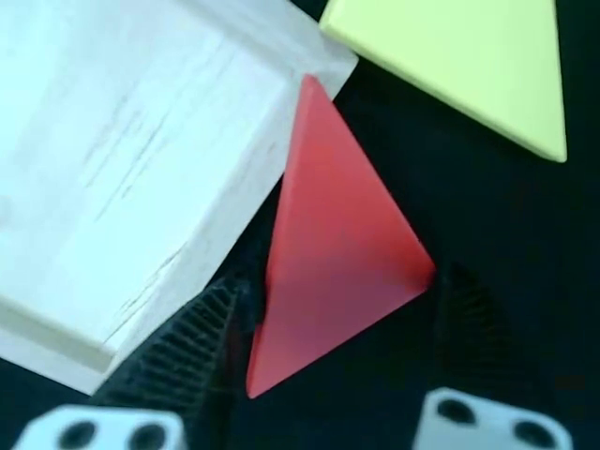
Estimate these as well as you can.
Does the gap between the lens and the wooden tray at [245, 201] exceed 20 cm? No
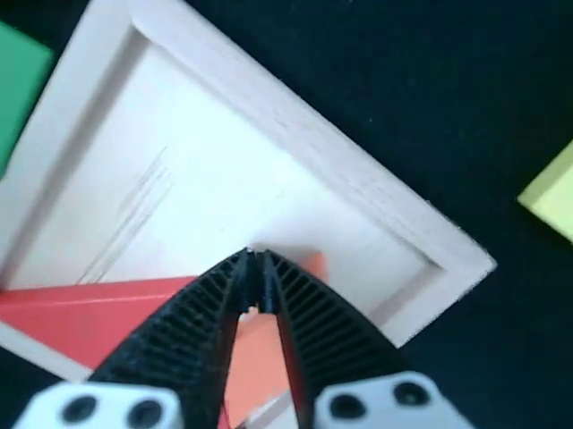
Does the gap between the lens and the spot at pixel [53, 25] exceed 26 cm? No
